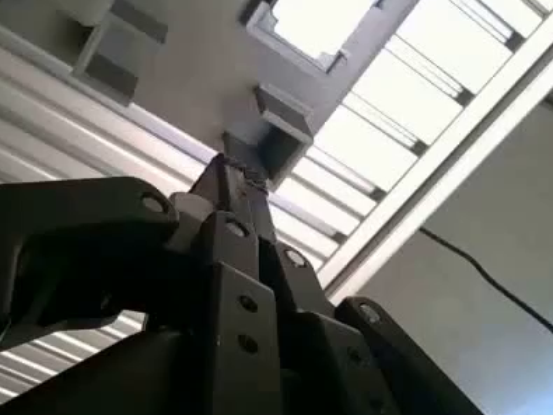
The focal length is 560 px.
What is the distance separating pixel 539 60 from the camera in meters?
0.348

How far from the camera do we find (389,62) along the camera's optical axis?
13.08 inches

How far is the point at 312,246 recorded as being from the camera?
390 mm

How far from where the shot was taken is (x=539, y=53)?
34.2 cm

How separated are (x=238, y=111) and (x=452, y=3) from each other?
133 millimetres

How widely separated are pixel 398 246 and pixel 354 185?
0.190 ft

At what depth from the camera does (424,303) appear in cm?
154.8

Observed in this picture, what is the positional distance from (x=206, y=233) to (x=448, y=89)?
0.270m

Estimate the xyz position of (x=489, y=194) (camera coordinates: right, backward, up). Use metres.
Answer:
(0.505, -1.389, 0.032)

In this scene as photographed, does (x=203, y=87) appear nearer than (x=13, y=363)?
Yes

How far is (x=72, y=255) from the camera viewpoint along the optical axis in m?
0.092

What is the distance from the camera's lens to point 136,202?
0.104 metres

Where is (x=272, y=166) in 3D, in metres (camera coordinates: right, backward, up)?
(-0.003, -0.318, 0.023)

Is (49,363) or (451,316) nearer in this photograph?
(49,363)

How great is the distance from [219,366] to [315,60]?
25.5 centimetres

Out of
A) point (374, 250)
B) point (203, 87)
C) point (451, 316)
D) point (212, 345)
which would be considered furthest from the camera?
point (451, 316)

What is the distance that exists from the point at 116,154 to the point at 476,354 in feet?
5.111

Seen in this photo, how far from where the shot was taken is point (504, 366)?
1.705 metres

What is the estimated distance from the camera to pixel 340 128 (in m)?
0.348

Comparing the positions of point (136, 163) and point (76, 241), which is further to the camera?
point (136, 163)

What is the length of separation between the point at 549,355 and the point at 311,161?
1.619 meters

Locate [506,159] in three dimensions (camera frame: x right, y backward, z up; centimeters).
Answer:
(52.7, -134.6, 11.2)

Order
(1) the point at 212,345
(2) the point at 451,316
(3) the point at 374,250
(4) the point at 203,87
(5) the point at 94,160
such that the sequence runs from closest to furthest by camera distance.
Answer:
1. (1) the point at 212,345
2. (4) the point at 203,87
3. (5) the point at 94,160
4. (3) the point at 374,250
5. (2) the point at 451,316
